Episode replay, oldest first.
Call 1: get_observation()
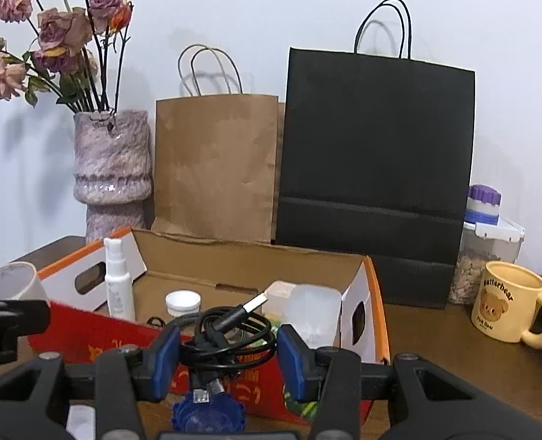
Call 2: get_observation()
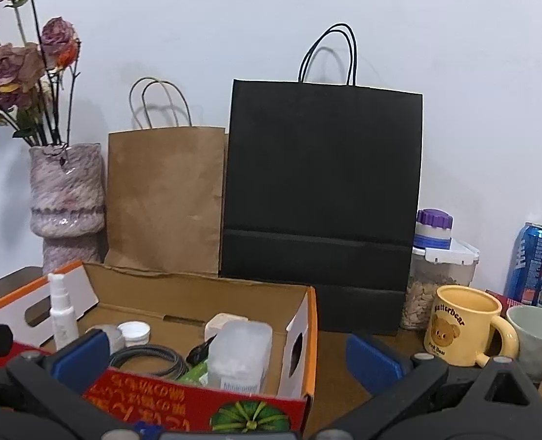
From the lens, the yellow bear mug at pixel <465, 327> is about 38.3 cm away.
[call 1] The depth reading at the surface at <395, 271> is 47.4 cm.
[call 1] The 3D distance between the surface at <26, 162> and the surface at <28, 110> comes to 12.1 cm.
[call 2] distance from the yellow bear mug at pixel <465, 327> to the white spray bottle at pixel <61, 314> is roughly 46.3 cm
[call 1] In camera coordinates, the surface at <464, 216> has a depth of 43.9 cm.
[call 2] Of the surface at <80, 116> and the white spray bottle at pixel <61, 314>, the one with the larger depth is the surface at <80, 116>.
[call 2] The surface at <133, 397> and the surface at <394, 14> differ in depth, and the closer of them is the surface at <133, 397>.
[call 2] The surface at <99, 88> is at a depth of 58.2 cm.
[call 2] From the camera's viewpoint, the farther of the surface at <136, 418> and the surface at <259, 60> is the surface at <259, 60>.
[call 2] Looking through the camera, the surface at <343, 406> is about 32.1 cm away.
